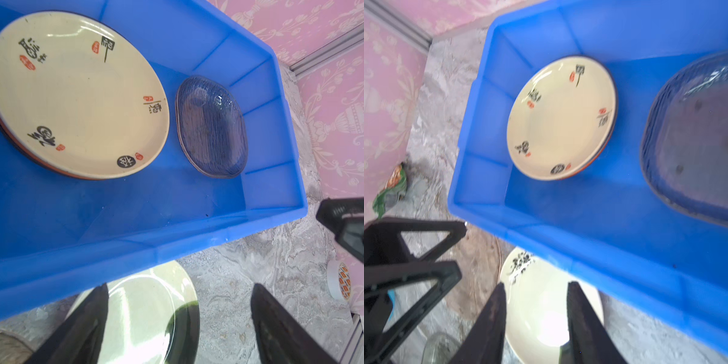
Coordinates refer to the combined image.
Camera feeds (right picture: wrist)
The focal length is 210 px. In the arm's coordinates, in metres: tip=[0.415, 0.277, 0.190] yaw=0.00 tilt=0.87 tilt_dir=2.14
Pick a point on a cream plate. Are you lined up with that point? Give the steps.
Cream plate: at (542, 314)
Spot straight below the gripper: (588, 267)
Gap right in the picture ≈ -0.099 m
Gap up in the picture ≈ -0.077 m
Picture right, in the arm's axes = (cos(yaw), sin(yaw)) = (cos(0.00), sin(0.00)) = (1.000, 0.000)
Picture up, in the arm's axes = (-sin(yaw), cos(yaw)) = (0.000, 1.000)
Move = gap right × picture right + gap up × picture up = -0.099 × (1.000, 0.000) + (-0.077) × (0.000, 1.000) = (-0.099, -0.077) m
Target = tip + move = (0.415, 0.277) + (-0.099, -0.077) = (0.316, 0.200) m
Distance to move = √((-0.099)² + (-0.077)²) = 0.125 m
Lined up (within 0.02 m)? 0.125 ≥ 0.02, so no
